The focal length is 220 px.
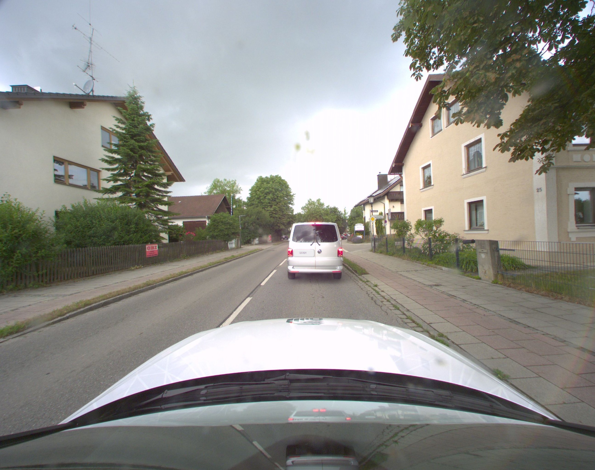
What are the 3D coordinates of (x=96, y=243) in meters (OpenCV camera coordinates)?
(-8.98, 0.44, 9.76)

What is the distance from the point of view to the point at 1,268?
5540 millimetres

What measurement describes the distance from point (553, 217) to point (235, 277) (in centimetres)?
1141

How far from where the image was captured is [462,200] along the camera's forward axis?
11403 mm

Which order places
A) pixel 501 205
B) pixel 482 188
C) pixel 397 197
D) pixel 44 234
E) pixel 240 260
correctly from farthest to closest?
pixel 397 197
pixel 240 260
pixel 482 188
pixel 501 205
pixel 44 234

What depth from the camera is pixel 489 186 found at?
9802mm

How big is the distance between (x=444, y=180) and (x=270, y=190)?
3699cm

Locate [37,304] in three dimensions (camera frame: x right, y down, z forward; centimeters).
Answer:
(-593, 156, 500)

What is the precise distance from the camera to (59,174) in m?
11.6

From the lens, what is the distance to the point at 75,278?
745 cm

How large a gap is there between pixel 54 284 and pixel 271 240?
38353 millimetres

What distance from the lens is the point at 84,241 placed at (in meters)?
9.74

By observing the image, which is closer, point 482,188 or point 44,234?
point 44,234

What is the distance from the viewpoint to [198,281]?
7.56 metres

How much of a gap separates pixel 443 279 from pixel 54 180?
57.3 ft

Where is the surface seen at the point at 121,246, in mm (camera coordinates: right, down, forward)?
(-7589, 543, 9390)

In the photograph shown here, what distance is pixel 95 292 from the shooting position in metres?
6.00

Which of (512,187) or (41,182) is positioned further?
(41,182)

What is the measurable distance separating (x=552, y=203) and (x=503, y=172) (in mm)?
2080

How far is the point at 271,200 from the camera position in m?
45.9

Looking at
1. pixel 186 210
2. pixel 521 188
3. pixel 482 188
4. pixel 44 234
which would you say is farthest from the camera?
pixel 186 210

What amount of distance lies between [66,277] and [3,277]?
1.56 meters

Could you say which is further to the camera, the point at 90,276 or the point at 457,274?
the point at 90,276
